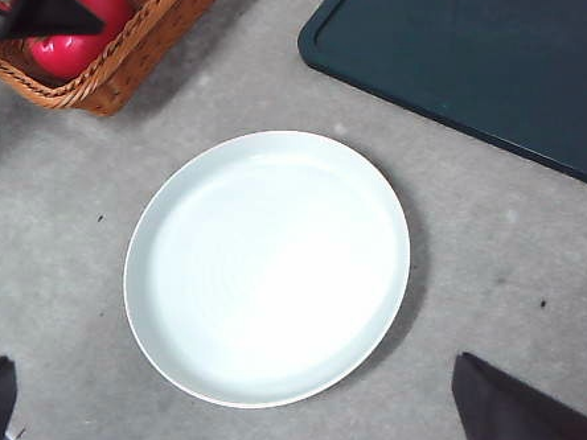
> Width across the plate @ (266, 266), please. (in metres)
0.184 metres
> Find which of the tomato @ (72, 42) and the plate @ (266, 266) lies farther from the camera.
The tomato
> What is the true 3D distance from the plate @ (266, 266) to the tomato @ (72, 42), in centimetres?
22.9 centimetres
